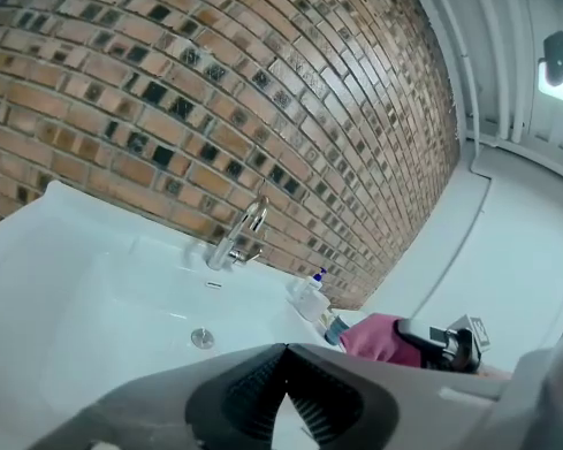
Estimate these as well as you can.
(1) what is distance of pixel (318, 233) to the camera
Answer in millimetres. A rough figure will do.
Solution: 719
(2) what is distance of pixel (432, 243) to the camera
Answer in millimetres. A rough figure will do.
Solution: 1146
(3) what is distance of pixel (237, 266) to the camera
Answer in millimetres. A rough figure will do.
Solution: 570
